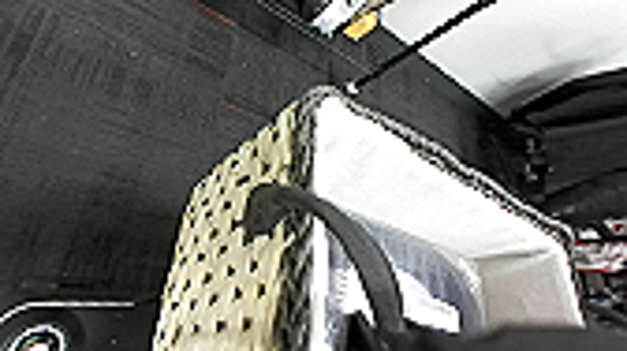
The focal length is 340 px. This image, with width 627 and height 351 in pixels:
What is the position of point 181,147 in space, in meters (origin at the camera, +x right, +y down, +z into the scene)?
(-0.325, -0.095, 0.849)

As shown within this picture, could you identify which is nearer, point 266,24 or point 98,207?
point 98,207

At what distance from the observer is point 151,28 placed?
87.8cm

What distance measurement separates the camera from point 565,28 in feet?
4.66

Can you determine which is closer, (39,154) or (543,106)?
(39,154)

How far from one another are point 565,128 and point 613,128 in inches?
5.96

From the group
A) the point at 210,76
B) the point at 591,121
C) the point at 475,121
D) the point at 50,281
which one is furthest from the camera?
the point at 475,121

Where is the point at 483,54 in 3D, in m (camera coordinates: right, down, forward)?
(0.821, -0.616, 1.569)

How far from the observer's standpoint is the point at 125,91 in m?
0.80

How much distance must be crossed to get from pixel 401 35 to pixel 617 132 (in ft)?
2.98

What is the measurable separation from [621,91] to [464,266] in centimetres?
140.9

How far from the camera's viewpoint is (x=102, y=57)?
0.78m

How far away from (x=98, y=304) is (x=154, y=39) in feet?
2.31

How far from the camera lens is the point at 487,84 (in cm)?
174.4

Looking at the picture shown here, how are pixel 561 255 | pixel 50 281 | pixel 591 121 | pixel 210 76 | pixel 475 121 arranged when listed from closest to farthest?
pixel 561 255
pixel 50 281
pixel 210 76
pixel 591 121
pixel 475 121

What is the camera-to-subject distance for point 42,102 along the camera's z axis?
0.69 meters

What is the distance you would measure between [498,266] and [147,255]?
0.68m

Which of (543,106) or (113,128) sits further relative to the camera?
(543,106)

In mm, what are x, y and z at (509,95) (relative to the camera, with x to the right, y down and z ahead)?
(1084, -485, 1801)

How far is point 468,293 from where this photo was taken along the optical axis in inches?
16.70

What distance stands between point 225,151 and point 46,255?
0.46 meters

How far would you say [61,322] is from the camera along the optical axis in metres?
0.41

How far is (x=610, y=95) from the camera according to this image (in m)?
1.32
